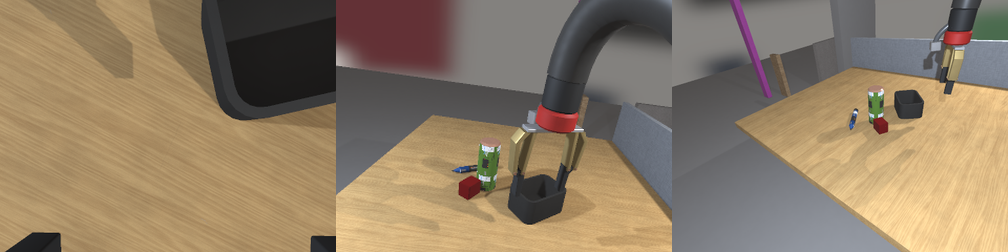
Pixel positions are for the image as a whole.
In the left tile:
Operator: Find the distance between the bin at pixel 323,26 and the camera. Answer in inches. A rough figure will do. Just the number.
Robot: 9
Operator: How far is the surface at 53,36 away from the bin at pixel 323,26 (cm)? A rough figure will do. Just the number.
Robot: 18
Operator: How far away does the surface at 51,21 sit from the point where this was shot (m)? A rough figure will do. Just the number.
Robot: 0.24
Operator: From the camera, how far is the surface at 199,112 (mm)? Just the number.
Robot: 235
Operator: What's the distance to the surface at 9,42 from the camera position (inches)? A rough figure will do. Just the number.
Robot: 10
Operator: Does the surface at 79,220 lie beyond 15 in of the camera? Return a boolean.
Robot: False
